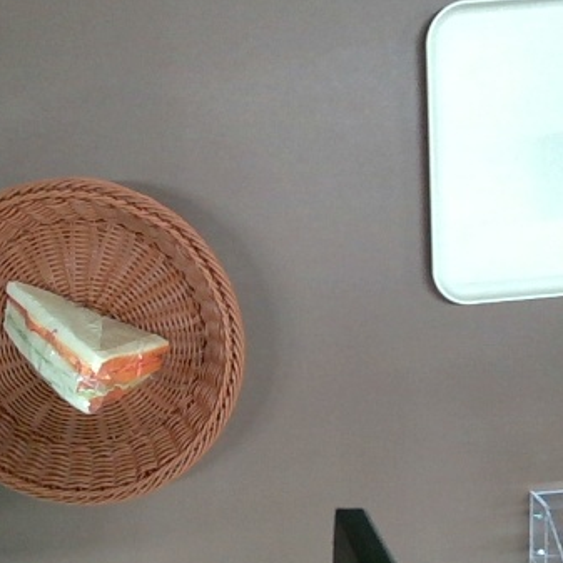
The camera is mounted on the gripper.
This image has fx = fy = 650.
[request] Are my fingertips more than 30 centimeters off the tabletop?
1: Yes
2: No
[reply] 1
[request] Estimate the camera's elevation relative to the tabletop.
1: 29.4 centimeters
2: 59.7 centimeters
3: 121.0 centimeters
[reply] 2
